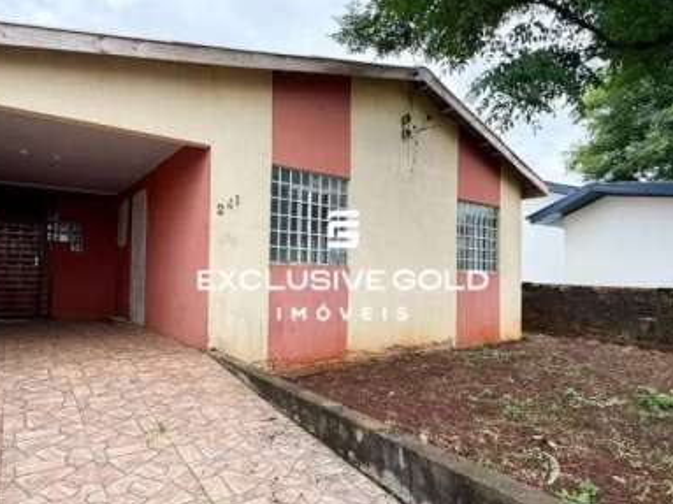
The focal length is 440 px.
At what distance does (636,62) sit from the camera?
17.1 feet

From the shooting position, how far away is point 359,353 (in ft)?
22.9

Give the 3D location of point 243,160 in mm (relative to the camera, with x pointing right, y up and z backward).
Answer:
(-1208, 1186, -5798)

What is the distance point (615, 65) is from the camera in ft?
17.8

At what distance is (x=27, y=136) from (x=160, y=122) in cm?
214

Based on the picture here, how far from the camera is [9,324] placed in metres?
8.15

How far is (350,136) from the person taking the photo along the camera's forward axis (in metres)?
6.88

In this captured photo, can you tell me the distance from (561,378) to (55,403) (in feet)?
19.5

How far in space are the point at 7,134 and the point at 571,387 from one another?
7.99 metres

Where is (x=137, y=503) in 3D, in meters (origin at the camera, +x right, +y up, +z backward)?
(-1.16, -1.47, -2.54)

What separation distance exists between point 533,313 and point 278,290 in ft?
23.8

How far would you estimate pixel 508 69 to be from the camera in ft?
17.6

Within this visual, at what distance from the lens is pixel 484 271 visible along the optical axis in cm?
898

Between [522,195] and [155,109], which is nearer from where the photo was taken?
[155,109]

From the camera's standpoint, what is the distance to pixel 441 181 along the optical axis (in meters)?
8.10

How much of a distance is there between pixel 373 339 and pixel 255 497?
15.1 feet

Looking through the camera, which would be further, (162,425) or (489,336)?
(489,336)

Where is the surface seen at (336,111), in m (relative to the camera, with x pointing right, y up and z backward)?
(0.01, 2.13, -6.74)

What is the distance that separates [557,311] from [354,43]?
742 cm

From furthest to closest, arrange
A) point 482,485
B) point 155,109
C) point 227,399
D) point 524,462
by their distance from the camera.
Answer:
point 155,109, point 227,399, point 524,462, point 482,485

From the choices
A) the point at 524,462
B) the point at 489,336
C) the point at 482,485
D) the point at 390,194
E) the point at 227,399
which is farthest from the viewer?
the point at 489,336

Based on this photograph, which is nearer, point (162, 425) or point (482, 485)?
point (482, 485)

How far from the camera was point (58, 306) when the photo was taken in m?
9.41
